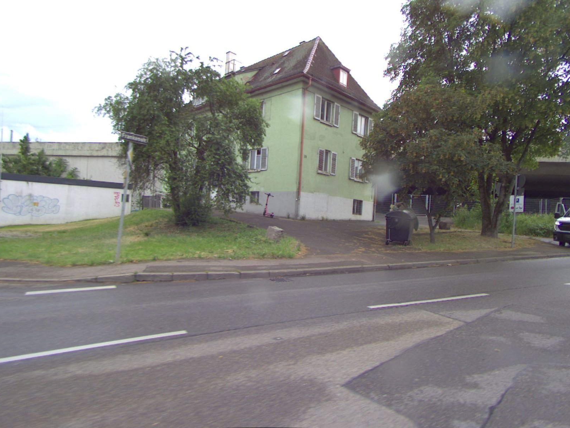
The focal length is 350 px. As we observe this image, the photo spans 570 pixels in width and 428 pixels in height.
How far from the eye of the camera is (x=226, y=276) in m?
8.18

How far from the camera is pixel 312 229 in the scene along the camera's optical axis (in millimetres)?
16073

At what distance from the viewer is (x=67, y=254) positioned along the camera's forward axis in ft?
30.4

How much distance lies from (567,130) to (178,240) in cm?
1897

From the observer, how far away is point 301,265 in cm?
945

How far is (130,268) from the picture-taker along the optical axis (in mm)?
7745

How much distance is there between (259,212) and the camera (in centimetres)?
2105

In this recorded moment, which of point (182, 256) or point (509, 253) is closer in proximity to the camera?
point (182, 256)

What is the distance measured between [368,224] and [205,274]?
43.3ft

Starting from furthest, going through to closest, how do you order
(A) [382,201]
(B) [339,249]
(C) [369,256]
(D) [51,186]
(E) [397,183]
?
1. (A) [382,201]
2. (D) [51,186]
3. (E) [397,183]
4. (B) [339,249]
5. (C) [369,256]

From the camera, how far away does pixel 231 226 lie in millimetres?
14837

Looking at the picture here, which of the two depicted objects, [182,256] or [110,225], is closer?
[182,256]

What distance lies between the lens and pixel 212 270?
806 centimetres

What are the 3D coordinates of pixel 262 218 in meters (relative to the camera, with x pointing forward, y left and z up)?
(17.27, 1.15, -0.19)

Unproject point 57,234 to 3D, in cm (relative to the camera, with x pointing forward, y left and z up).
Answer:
(1495, 1005, -87)

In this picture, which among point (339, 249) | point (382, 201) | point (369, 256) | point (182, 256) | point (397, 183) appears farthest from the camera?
point (382, 201)

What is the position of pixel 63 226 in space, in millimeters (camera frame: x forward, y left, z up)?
(18832, 12268, -664)

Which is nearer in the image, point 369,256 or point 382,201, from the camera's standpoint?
point 369,256

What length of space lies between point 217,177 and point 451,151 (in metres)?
8.51

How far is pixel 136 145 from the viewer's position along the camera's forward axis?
12.8 meters

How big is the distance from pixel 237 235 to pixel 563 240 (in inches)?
634

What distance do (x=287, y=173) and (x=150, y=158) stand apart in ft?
28.6

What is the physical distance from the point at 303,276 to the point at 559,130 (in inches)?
665
